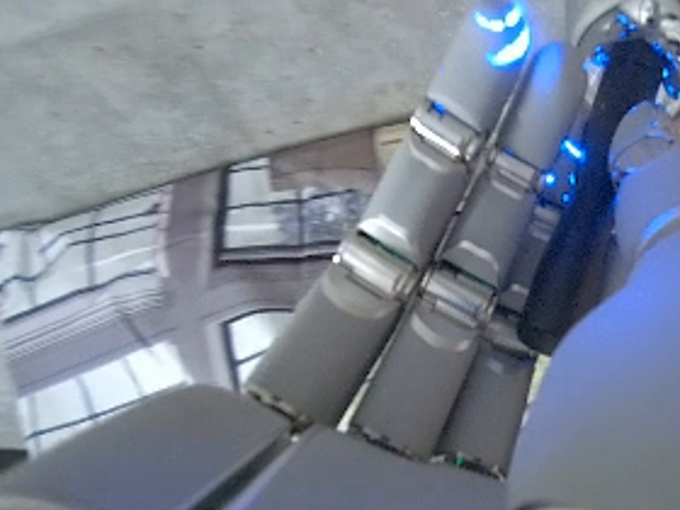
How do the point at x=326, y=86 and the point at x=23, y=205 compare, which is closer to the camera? point at x=326, y=86
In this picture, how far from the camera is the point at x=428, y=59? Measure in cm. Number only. 66.6
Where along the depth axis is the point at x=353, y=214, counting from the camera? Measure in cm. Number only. 65.3
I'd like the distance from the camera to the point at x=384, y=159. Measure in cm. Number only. 68.9
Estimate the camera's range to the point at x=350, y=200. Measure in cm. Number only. 66.6
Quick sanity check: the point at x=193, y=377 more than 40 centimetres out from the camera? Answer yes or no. Yes.
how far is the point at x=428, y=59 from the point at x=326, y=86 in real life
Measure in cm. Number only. 12.1
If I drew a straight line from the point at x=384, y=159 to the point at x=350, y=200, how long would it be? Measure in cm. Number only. 6.8
